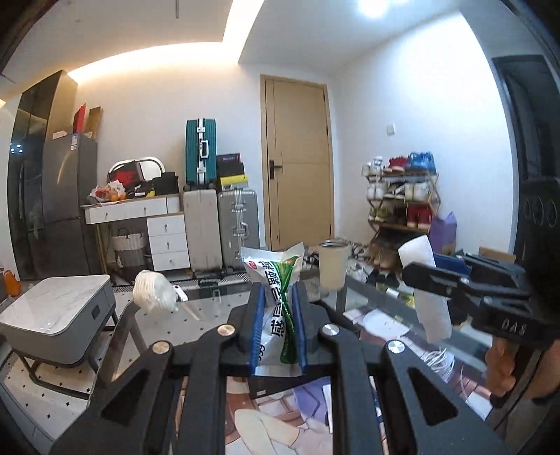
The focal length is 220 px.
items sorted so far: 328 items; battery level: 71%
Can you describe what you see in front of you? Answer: I see a plastic package near my black gripper over a cluttered glass table, with suitcases, a white drawer unit, a tall wooden door and a shoe rack in the room behind.
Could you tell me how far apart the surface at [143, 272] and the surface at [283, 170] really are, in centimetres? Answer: 208.3
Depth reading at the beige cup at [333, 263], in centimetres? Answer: 52.6
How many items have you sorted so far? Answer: 328 items so far.
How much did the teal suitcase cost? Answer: I can't tell what the teal suitcase cost from a photo.
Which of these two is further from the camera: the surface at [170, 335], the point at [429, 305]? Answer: surface at [170, 335]
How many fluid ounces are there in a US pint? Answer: There are 16 US fluid ounces in a US pint.
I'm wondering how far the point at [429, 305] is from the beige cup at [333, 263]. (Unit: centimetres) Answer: 39.8
